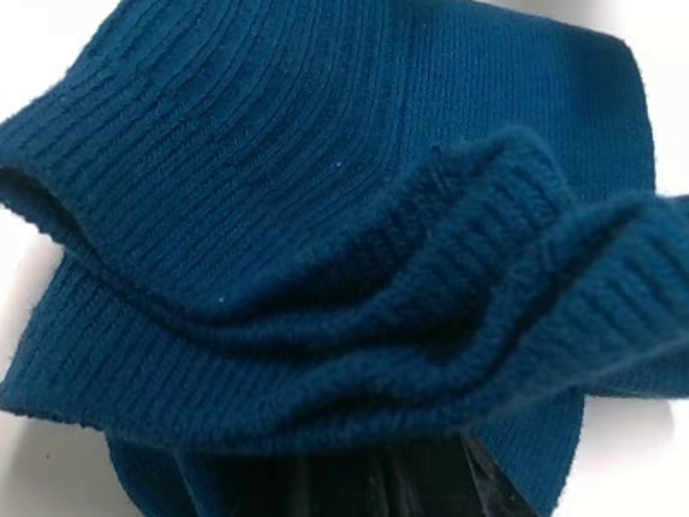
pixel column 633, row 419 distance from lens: 11.6 cm.
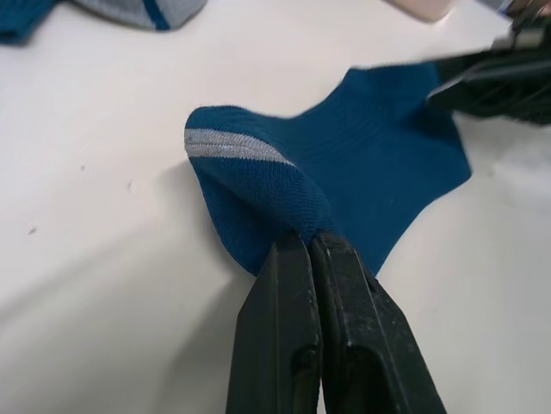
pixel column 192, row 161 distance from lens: 11.2 cm.
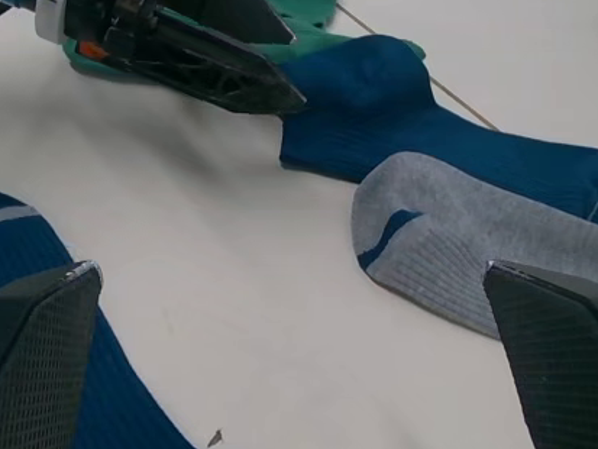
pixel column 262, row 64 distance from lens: 23.6 cm.
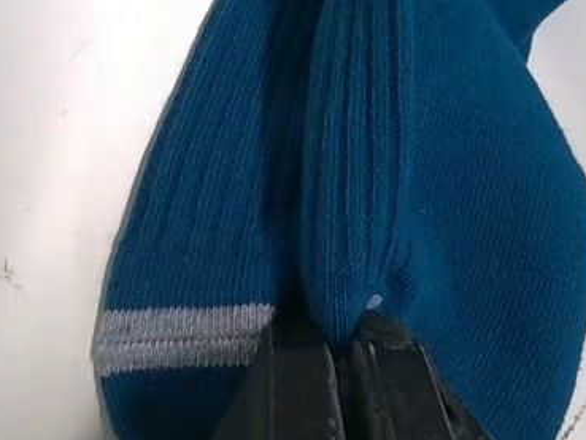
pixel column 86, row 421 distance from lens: 8.5 cm.
